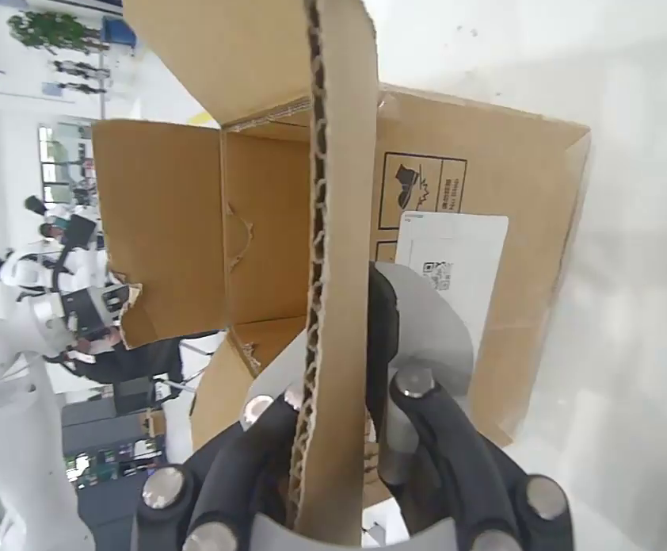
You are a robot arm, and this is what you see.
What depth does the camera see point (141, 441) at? 193.6 inches
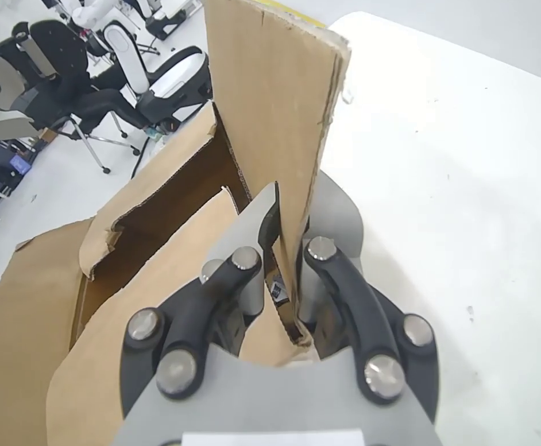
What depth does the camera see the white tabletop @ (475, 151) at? 11.1 inches
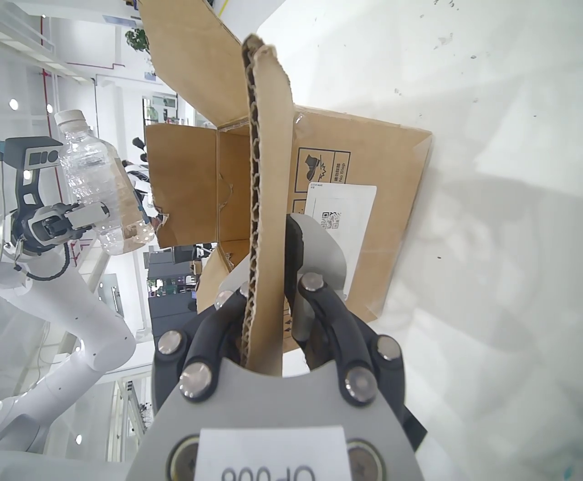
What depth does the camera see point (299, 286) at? 3.5 inches
